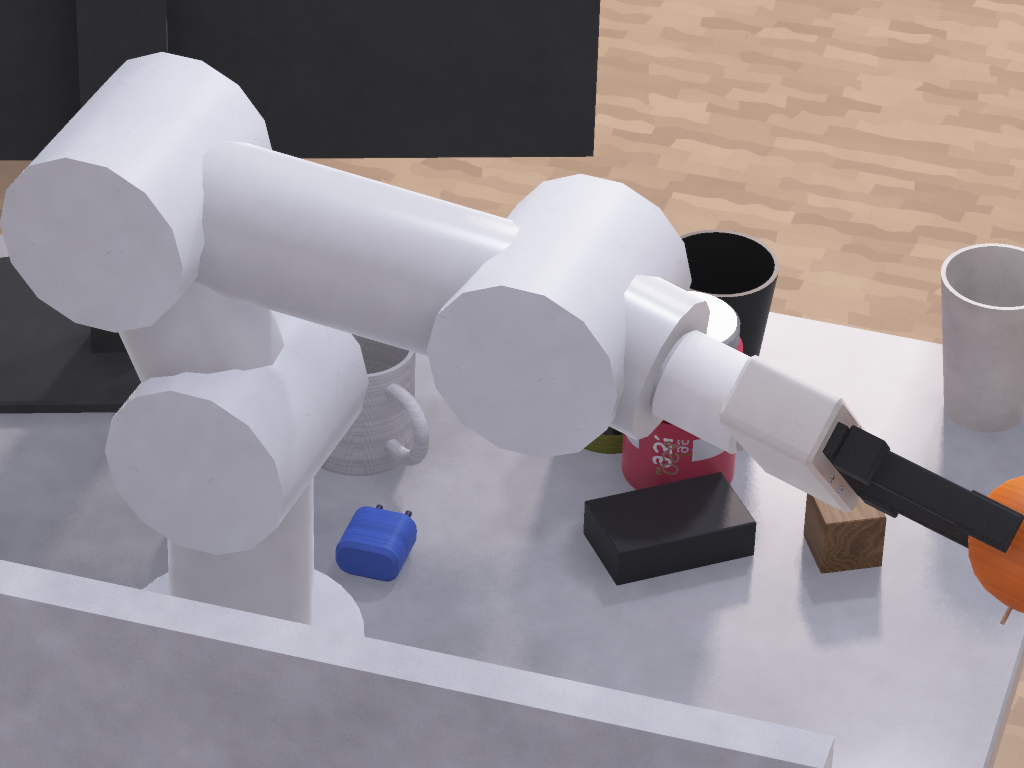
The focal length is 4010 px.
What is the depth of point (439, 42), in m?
2.535
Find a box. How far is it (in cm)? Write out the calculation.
Pixel: (669, 528)
Edges: (591, 545), (747, 510)
Apparent size = √((747 - 591)² + (545 - 510)²) = 160 px
Physical size ≈ 9.9 cm
Depth = focal length · physical size / apparent size = 4010 · 9.9 / 160 = 248.1 cm
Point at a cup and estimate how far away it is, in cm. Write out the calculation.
Pixel: (983, 336)
Edges: (982, 244), (982, 431)
Apparent size = 431 - 244 = 187 px
Physical size ≈ 12.1 cm
Depth = focal length · physical size / apparent size = 4010 · 12.1 / 187 = 259.5 cm
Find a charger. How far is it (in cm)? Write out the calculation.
Pixel: (376, 543)
Edges: (343, 534), (410, 548)
Apparent size = √((410 - 343)² + (548 - 534)²) = 68 px
Physical size ≈ 4.2 cm
Depth = focal length · physical size / apparent size = 4010 · 4.2 / 68 = 247.7 cm
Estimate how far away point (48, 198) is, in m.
2.160
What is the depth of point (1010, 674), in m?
2.403
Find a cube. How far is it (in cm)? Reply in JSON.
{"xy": [844, 536], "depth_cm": 246.2}
